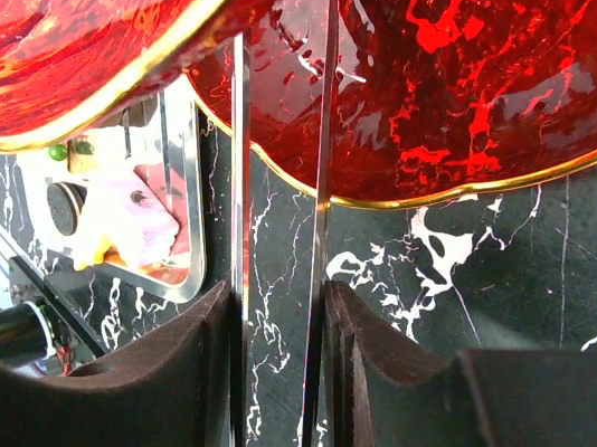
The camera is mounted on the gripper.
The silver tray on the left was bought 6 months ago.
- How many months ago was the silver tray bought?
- The silver tray was bought 6 months ago.
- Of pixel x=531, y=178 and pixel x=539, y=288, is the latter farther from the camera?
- Yes.
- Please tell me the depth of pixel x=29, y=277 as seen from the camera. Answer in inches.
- 18.9 inches.
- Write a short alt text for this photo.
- A gripper reaches toward glossy red, gold-rimmed pieces above a black marbled surface.
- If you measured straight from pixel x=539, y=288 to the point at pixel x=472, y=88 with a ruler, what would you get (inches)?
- 3.0 inches.
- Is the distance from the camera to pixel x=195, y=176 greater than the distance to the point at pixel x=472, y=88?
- Yes.
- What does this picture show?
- It shows a gripper's two thin fingers in front of shiny red, gold-edged pieces on a black and white marbled surface, with a tray of small colorful items to the left.
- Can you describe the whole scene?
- Two dark gripper parts with long thin fingers reach up from the bottom of the view, over a black surface with white marble-like veins. Glossy red pieces with gold edges fill much of the top. On the left, a silver tray holds pink, yellow, green and black items.
